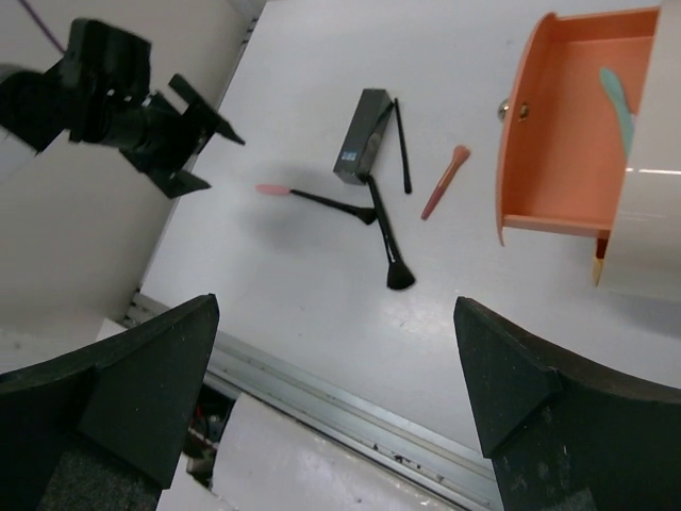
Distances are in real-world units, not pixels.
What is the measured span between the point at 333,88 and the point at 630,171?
0.585 meters

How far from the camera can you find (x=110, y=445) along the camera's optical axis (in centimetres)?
8.4

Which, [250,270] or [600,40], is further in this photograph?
[250,270]

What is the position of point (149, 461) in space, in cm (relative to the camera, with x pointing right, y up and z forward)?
(-4.9, -5.1, 10.0)

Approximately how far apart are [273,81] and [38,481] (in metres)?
0.866

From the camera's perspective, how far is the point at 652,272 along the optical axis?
297mm

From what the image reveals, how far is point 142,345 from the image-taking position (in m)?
0.096

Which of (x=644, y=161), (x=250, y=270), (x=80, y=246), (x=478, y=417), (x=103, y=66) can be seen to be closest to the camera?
(x=478, y=417)

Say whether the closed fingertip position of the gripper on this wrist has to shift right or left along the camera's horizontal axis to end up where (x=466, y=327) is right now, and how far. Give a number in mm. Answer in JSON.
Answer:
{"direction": "right", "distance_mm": 43}

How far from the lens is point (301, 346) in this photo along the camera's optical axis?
0.620m

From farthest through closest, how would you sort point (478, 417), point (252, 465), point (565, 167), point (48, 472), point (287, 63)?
point (287, 63) → point (252, 465) → point (565, 167) → point (478, 417) → point (48, 472)

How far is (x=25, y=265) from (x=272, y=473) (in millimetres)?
549

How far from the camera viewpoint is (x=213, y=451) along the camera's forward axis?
24.90 inches

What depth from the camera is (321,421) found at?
575mm

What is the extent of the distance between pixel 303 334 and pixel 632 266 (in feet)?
1.441

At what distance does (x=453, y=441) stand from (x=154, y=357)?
463mm

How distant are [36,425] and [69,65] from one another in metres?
0.459

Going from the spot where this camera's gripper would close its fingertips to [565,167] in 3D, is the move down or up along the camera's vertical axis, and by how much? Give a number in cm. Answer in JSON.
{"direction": "up", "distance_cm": 8.8}

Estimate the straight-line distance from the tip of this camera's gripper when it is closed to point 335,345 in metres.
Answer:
0.459

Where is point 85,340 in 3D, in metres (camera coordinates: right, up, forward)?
(-0.522, -0.173, 0.817)

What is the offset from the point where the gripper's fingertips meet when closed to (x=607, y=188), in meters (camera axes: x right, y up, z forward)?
(0.204, 0.068, 0.171)

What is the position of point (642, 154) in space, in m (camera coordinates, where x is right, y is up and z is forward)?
(0.183, 0.061, 0.259)

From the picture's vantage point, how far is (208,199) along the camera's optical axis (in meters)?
0.821

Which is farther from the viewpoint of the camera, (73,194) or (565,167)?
(73,194)

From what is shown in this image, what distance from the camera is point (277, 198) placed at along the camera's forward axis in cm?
73.2

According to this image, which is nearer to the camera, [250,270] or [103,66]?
[103,66]

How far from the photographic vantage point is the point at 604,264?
1.015 feet
